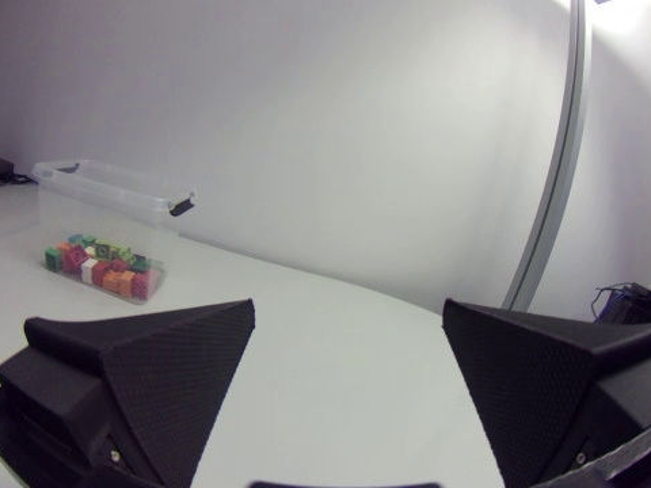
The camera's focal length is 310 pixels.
Query: At what distance from the camera does the spot at pixel (x=455, y=170) appear? [millimetres]
Result: 783 millimeters.
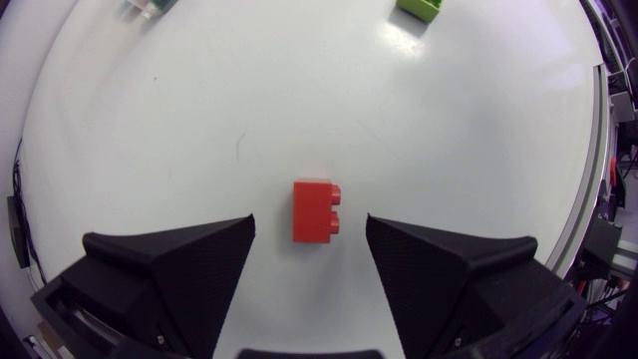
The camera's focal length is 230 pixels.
Query: At what distance from the camera does the spot at pixel (x=293, y=134) appear? [millimetres]
Result: 143 millimeters.
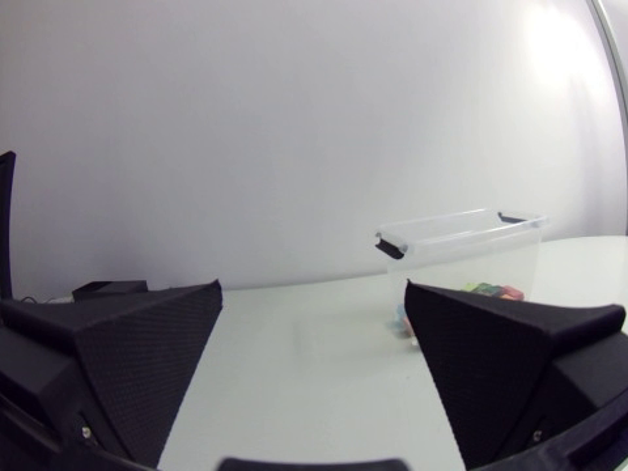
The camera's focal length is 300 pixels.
Query: At what distance from the camera does the spot at pixel (x=254, y=67) appear? [millimetres]
Result: 707 millimeters.
